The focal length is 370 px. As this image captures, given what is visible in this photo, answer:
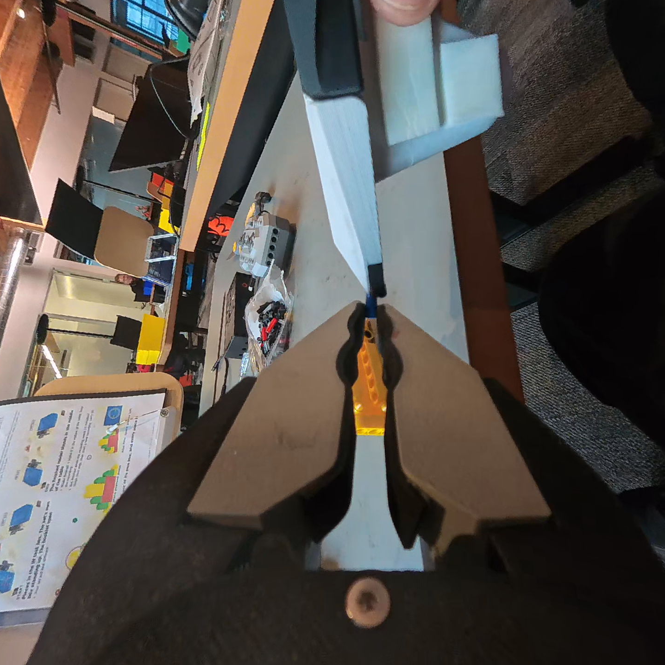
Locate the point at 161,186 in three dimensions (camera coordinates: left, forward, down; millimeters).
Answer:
(1862, 4458, -1621)

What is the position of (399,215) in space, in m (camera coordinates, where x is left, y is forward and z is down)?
(-0.040, 0.216, -0.068)

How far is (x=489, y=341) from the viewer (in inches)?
6.11

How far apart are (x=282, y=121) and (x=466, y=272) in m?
0.47

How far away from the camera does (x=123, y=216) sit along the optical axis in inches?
81.77

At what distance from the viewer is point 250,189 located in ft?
2.18

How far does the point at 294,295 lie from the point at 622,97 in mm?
887

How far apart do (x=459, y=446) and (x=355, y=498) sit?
0.510 ft

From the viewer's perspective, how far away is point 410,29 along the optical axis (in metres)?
0.10

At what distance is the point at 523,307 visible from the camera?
0.87 meters

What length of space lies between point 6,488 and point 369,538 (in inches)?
25.65

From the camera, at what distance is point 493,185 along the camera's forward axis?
1031mm

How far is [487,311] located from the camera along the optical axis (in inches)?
6.32

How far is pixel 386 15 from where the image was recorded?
93 mm

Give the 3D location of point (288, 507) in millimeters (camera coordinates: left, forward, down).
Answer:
(7, 66, 31)

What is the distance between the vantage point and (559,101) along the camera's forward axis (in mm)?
883
